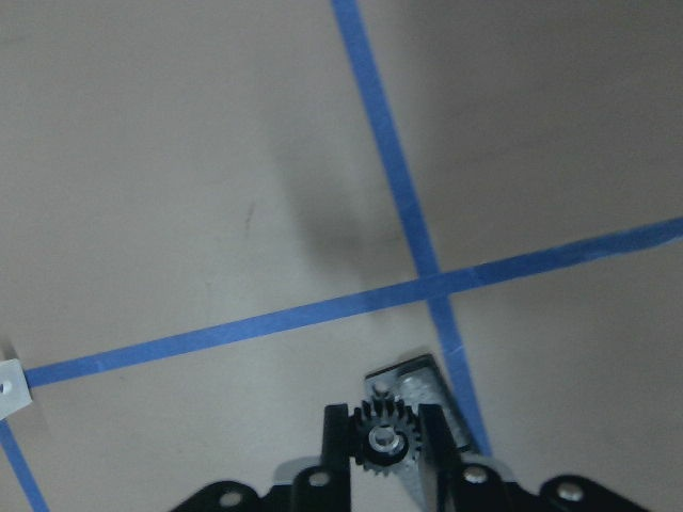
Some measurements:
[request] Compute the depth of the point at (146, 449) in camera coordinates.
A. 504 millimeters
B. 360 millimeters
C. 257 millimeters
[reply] C. 257 millimeters
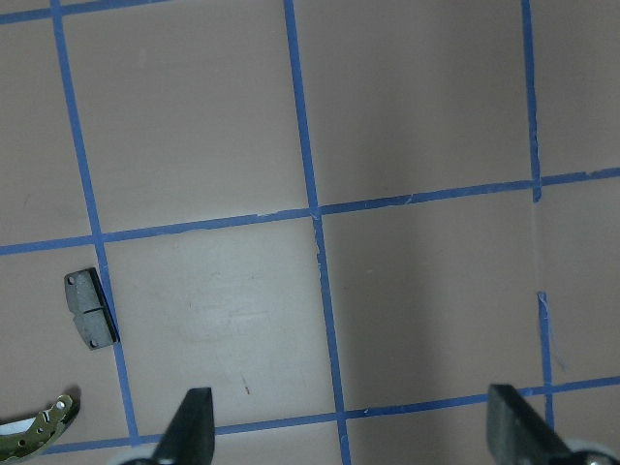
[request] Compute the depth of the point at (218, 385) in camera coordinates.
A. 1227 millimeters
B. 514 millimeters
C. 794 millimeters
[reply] B. 514 millimeters
